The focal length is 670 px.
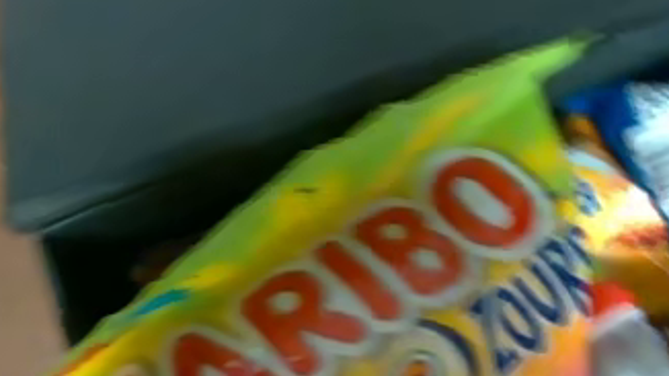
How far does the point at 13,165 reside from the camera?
20.5 cm

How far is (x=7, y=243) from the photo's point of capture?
0.21m

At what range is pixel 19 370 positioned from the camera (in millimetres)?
202

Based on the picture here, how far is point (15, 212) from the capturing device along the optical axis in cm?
20.4

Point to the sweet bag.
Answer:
(364, 327)
